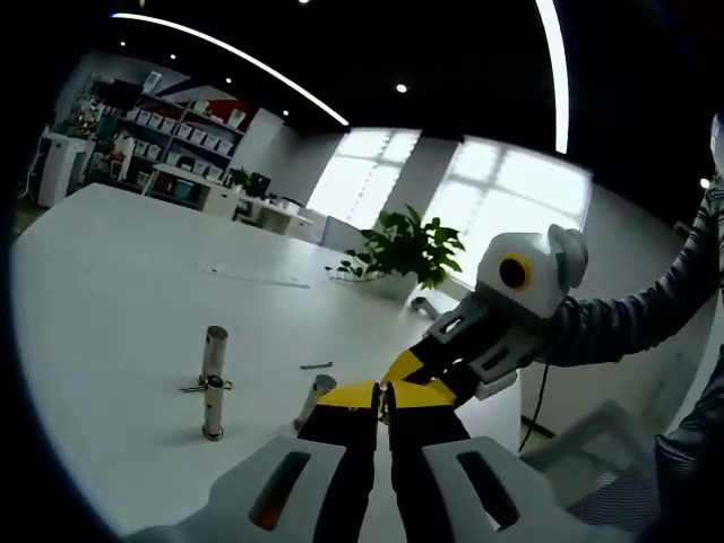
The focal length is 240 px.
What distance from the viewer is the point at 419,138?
318.3 cm

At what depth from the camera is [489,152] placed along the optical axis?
102.86 inches

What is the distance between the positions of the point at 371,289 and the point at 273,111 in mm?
5525

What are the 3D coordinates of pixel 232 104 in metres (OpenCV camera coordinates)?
(-3.104, -3.693, 3.403)

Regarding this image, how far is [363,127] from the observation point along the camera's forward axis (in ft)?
13.330

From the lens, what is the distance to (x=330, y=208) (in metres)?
4.090

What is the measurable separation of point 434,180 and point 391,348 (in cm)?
291.7

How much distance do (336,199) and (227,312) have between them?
13.326 ft

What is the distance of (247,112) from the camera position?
3732 mm

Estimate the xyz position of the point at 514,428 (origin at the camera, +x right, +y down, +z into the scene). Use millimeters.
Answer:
(248, 274, 320)

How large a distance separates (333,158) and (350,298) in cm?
453.6

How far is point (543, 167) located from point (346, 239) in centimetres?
249.9

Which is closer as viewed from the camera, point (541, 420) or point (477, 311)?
point (477, 311)

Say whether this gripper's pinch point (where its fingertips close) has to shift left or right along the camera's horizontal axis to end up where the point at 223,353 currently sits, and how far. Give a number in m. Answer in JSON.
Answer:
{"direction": "left", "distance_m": 0.134}

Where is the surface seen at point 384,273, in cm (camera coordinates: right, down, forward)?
(2.3, -1.5, 87.2)

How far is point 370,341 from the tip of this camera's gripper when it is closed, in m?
0.352

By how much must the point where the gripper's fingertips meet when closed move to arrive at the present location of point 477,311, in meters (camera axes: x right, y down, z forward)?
(0.080, -0.030, 0.071)

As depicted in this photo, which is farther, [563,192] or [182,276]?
[563,192]

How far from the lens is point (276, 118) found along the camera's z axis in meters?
4.257

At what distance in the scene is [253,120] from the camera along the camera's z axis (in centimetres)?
389.2

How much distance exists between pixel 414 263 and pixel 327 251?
630 mm

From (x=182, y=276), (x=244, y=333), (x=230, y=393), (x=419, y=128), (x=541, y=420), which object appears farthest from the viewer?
(x=419, y=128)

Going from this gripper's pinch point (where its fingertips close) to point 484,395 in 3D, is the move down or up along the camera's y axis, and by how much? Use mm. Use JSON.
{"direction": "down", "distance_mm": 23}

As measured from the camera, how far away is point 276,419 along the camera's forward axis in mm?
179

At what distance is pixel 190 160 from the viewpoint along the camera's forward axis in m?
3.121

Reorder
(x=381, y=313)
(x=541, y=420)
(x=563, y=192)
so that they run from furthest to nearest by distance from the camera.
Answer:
1. (x=563, y=192)
2. (x=541, y=420)
3. (x=381, y=313)

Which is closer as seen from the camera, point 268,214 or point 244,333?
point 244,333
